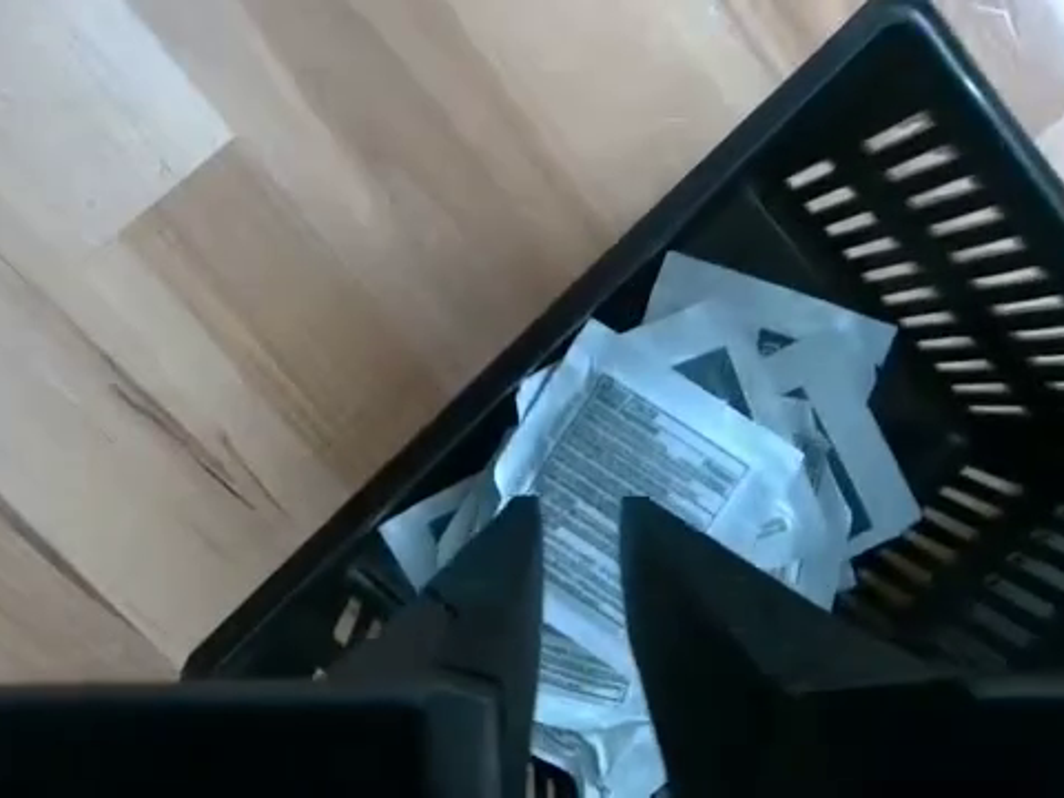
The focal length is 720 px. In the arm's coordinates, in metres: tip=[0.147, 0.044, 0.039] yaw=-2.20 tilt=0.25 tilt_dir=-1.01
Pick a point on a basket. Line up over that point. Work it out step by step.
Basket: at (952, 289)
Spot straight below the gripper: (558, 480)
Gap right in the picture ≈ 0.081 m
Gap up in the picture ≈ 0.037 m
Picture right, in the arm's axes = (cos(yaw), sin(yaw)) = (cos(-2.20), sin(-2.20)) = (-0.589, -0.808)
Picture up, in the arm's axes = (-sin(yaw), cos(yaw)) = (0.808, -0.589)
Move = gap right · picture right + gap up · picture up = 0.081 · (-0.589, -0.808) + 0.037 · (0.808, -0.589) = (-0.018, -0.087) m
New position = tip + move = (0.147, 0.044) + (-0.018, -0.087) = (0.129, -0.043) m
Length of the move = √((-0.018)² + (-0.087)²) = 0.089 m
Lined up before moving (within 0.02 m)? 0.089 ≥ 0.02, so no
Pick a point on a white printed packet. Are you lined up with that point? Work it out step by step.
White printed packet: at (652, 453)
Spot straight below the gripper: (558, 480)
Gap right in the picture ≈ 0.019 m
Gap up in the picture ≈ 0.005 m
Picture right, in the arm's axes = (cos(yaw), sin(yaw)) = (cos(-2.20), sin(-2.20)) = (-0.589, -0.808)
Picture up, in the arm's axes = (-sin(yaw), cos(yaw)) = (0.808, -0.589)
Move = gap right · picture right + gap up · picture up = 0.019 · (-0.589, -0.808) + 0.005 · (0.808, -0.589) = (-0.007, -0.018) m
New position = tip + move = (0.147, 0.044) + (-0.007, -0.018) = (0.140, 0.026) m
Length of the move = √((-0.007)² + (-0.018)²) = 0.019 m
Lined up (within 0.02 m)? 0.019 < 0.02, so yes
